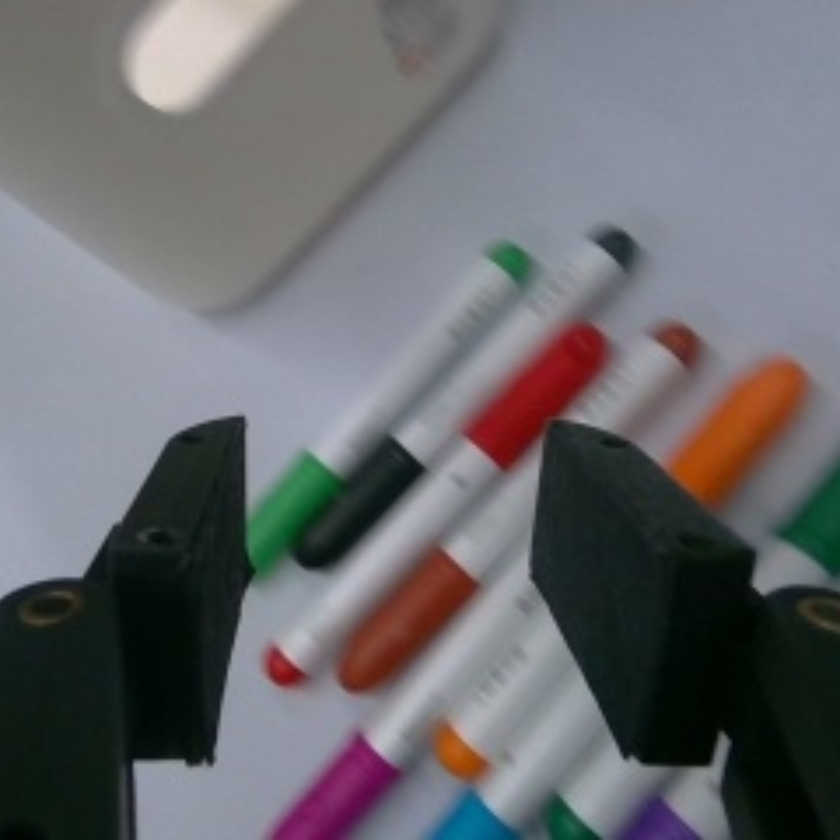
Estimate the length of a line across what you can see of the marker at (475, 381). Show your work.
Physical size ~ 13.6 cm
Edges: (296, 559), (625, 234)
Apparent size = sqrt((625 - 296)**2 + (559 - 234)**2) = 462 px
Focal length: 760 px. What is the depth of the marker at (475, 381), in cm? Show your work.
Distance from the camera = focal length * physical size / apparent size = 760 * 13.6 / 462 = 22.4 cm
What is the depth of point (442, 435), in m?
0.223
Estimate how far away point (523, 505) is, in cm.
21.3
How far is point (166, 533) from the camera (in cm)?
7.5
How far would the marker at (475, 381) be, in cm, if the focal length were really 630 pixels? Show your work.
Distance from the camera = focal length * physical size / apparent size = 630 * 13.6 / 462 = 18.5 cm
